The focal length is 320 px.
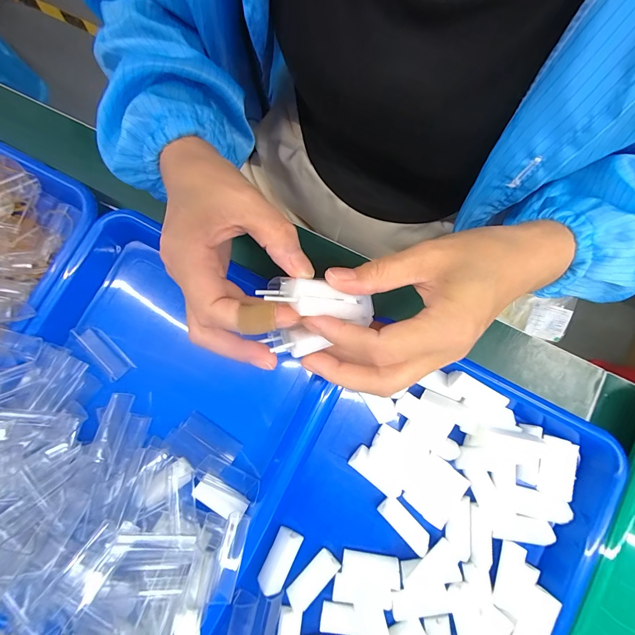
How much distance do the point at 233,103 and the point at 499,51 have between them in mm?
181

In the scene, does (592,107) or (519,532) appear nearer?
(592,107)

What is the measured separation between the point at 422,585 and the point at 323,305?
0.248 meters

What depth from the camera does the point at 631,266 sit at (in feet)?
0.656

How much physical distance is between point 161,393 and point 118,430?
41mm

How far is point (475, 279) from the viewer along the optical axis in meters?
0.173

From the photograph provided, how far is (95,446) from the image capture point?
0.256m

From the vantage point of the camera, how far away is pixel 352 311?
0.204 m

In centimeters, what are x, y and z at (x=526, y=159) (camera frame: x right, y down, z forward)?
(12.0, -9.0, 18.6)

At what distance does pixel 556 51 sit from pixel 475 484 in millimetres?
287

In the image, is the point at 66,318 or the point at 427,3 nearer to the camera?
the point at 427,3

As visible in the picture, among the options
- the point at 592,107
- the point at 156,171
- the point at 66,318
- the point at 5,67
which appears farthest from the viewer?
the point at 5,67

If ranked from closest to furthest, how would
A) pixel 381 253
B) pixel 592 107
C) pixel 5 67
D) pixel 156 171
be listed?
pixel 592 107, pixel 156 171, pixel 381 253, pixel 5 67

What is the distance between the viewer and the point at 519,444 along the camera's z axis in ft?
0.860

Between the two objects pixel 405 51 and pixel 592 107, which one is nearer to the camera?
pixel 592 107

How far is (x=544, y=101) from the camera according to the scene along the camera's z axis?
0.162 meters

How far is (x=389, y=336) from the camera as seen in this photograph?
16.7 cm

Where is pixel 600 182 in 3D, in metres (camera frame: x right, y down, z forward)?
(0.189, -0.090, 0.217)

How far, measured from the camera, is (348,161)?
0.956ft

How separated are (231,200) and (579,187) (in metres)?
0.240

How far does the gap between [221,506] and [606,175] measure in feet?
1.218

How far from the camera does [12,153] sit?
11.04 inches

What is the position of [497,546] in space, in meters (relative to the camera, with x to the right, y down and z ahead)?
(0.149, 0.190, 0.269)
